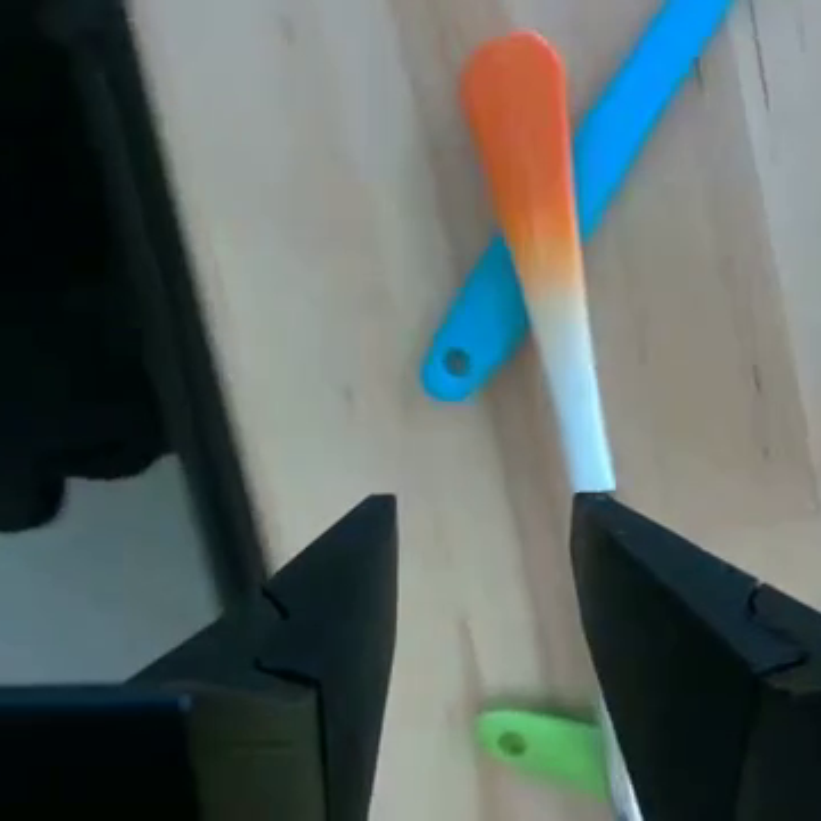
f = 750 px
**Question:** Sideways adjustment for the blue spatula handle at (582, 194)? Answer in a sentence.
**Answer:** Compared with the fingertips, the blue spatula handle at (582, 194) sits off to the side by 0.023 meters to the right.

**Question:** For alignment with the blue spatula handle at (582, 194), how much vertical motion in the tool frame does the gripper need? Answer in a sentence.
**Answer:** The up/down move of the end effector in its own frame that lines it up with the blue spatula handle at (582, 194) is 0.041 meters up.

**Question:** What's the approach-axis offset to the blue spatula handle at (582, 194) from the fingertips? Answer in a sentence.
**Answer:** In the pointing direction, the distance still to close between the jaws and the blue spatula handle at (582, 194) is 0.073 meters.

